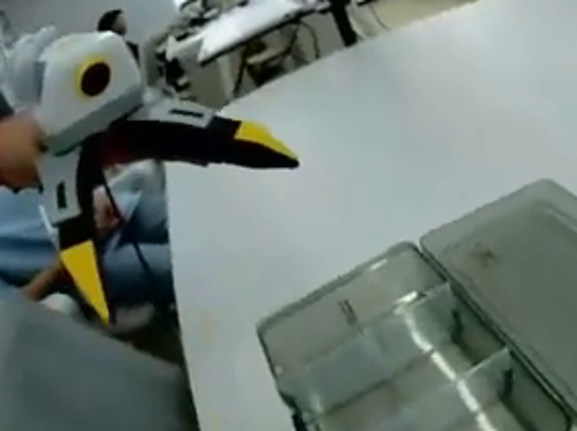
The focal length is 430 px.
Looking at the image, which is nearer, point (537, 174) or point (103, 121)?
point (103, 121)

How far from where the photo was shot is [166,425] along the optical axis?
0.287 metres

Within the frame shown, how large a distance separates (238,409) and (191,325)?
0.110 meters

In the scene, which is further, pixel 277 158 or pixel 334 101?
pixel 334 101

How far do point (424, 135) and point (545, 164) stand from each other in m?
0.143

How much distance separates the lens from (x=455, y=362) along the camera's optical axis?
23.3 cm

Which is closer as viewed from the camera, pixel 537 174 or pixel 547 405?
pixel 547 405

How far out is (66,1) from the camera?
3.976 meters

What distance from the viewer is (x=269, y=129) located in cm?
63.0

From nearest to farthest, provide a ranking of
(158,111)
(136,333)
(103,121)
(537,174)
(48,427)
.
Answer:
(48,427) → (103,121) → (158,111) → (537,174) → (136,333)

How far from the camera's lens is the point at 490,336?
0.203 metres

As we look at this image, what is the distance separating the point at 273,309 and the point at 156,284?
0.772 m

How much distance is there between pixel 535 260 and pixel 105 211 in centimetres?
111.9

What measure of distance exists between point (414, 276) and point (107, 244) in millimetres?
1027

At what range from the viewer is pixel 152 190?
131.8 centimetres

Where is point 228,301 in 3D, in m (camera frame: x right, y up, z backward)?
(-0.054, -0.073, -0.373)

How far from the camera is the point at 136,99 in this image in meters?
0.283

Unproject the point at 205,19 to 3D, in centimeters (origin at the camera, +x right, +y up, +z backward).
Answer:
(-59.1, 127.6, -260.6)

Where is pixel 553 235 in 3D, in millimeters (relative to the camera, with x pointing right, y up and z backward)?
(171, -10, -244)

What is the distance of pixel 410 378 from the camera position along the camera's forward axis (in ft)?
0.785

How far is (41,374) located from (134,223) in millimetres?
1013

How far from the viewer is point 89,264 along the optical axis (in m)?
0.213

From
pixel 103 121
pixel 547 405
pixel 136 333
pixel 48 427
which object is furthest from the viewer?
pixel 136 333
